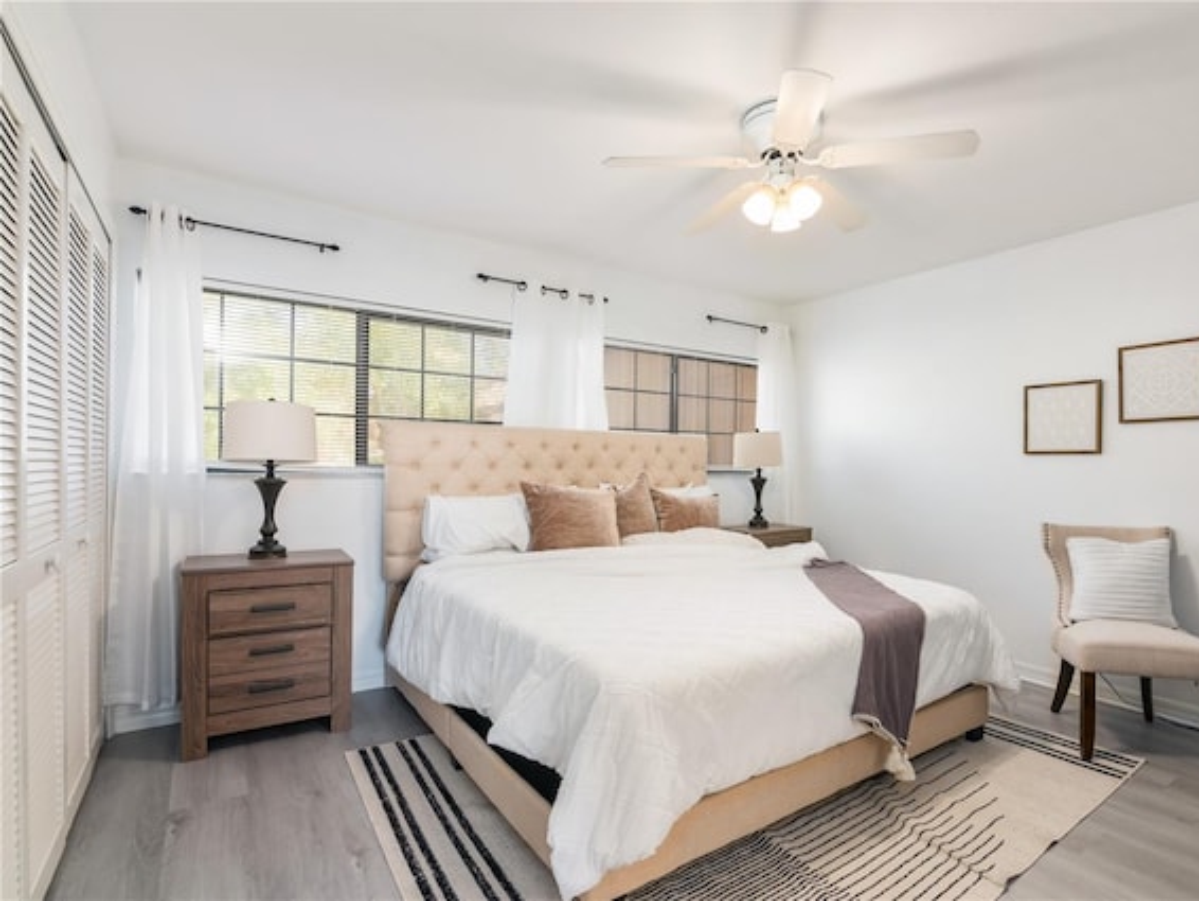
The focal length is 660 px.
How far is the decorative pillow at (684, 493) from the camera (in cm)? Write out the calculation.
Edges: (653, 494), (715, 492)
Physical span ≈ 39.3 cm
Span in pixels = √((715 − 653)² + (494 − 492)²) = 62 px
Distance = focal length × physical span ÷ span in pixels = 660 × 39.3 ÷ 62 = 418.4 cm
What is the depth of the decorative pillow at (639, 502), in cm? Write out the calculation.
Edges: (641, 473), (651, 532)
Physical span ≈ 35.0 cm
Span in pixels = √((651 − 641)² + (532 − 473)²) = 60 px
Distance = focal length × physical span ÷ span in pixels = 660 × 35.0 ÷ 60 = 385.0 cm
